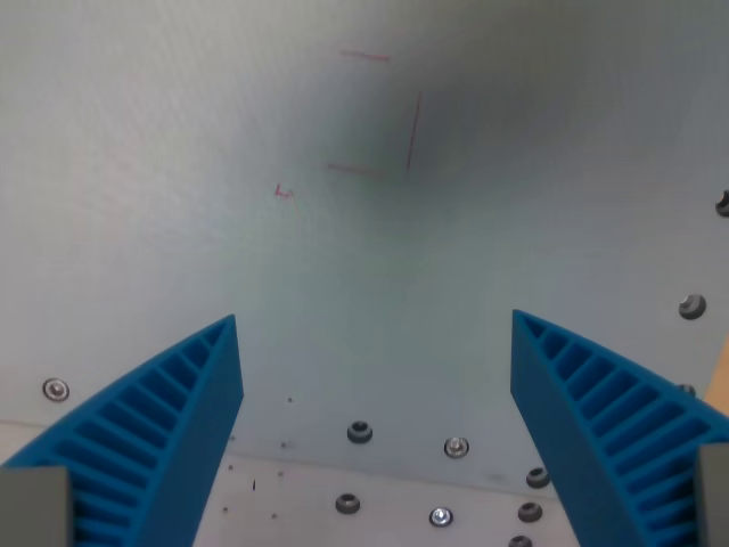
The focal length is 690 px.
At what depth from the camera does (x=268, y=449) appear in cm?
49.8

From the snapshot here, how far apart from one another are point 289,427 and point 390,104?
234 mm

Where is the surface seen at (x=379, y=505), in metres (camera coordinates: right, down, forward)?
(0.010, 0.161, 0.517)

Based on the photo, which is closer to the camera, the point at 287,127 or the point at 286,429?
the point at 287,127

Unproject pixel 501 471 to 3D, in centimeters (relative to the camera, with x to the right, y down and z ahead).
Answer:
(9.9, 13.3, 50.9)

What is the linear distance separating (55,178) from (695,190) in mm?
396

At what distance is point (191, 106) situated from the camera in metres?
0.411

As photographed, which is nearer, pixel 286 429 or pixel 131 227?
pixel 131 227

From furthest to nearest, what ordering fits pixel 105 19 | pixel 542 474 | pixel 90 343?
pixel 542 474
pixel 90 343
pixel 105 19

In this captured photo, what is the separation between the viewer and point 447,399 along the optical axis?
1.597ft

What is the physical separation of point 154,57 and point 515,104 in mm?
212

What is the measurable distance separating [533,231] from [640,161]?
2.99 inches

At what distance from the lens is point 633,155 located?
0.427 meters

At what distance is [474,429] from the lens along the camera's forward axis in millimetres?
496

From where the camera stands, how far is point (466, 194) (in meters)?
0.434

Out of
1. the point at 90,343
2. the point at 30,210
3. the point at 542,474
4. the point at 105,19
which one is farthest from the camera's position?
the point at 542,474

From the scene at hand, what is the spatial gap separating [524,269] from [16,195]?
32.3 cm

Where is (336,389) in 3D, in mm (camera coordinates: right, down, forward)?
(-21, 70, 482)

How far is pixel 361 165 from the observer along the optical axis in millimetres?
426

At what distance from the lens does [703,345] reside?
47.7 cm

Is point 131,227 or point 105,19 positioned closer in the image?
point 105,19

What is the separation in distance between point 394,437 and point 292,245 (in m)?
0.159

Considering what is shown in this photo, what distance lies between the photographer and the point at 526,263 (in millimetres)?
452
